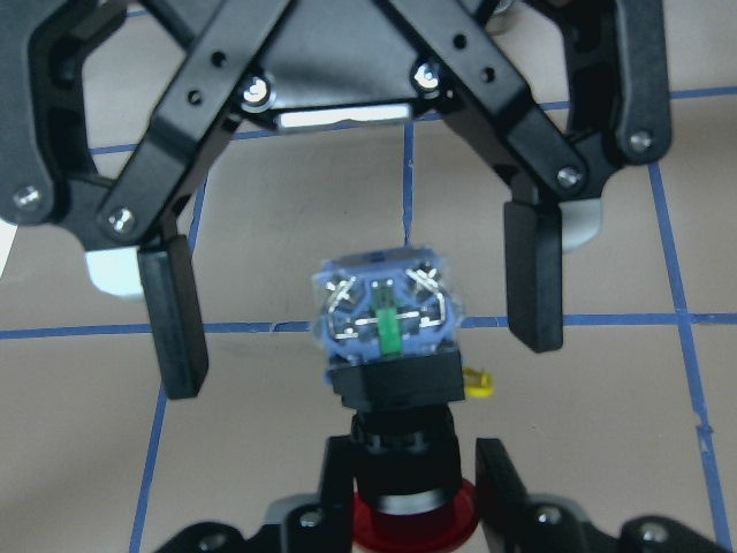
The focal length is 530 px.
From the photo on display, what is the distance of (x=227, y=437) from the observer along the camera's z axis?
1.626ft

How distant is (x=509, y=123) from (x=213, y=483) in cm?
45.7

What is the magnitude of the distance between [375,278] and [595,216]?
0.057m

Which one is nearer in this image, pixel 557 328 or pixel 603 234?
pixel 557 328

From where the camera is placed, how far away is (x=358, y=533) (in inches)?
5.58

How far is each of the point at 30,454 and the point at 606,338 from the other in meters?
0.560

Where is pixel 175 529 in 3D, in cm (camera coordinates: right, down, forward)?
(-17.3, 22.2, 47.2)

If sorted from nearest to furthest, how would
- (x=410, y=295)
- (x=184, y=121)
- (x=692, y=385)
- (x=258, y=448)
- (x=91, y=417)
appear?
(x=184, y=121), (x=410, y=295), (x=692, y=385), (x=258, y=448), (x=91, y=417)

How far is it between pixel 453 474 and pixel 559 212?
0.074 meters

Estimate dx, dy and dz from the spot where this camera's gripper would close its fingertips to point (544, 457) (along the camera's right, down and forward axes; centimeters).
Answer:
(12.9, 9.0, 27.8)

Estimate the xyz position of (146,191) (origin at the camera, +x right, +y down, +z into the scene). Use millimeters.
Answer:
(-49, -19, 117)

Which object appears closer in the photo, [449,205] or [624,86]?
[624,86]

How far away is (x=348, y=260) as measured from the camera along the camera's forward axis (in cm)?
14.3

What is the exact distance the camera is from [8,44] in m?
0.106

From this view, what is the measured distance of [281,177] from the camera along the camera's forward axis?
0.598 meters

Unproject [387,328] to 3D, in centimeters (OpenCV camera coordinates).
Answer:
(0.4, 1.3, 13.4)

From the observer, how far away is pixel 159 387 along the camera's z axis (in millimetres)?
529

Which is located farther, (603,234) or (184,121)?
(603,234)

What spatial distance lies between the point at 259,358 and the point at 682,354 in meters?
0.377

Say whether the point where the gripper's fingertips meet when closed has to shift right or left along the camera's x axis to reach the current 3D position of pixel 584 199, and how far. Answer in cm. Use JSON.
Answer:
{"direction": "right", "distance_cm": 4.0}

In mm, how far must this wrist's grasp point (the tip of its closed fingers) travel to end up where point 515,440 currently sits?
316

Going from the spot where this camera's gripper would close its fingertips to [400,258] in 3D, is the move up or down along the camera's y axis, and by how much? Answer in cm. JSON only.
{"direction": "up", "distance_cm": 6.3}

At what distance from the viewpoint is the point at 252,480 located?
475 mm

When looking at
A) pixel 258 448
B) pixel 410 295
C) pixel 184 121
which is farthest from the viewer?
pixel 258 448

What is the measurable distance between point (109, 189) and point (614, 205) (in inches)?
19.36

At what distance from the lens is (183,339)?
5.11 inches

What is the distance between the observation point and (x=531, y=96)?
0.119 m
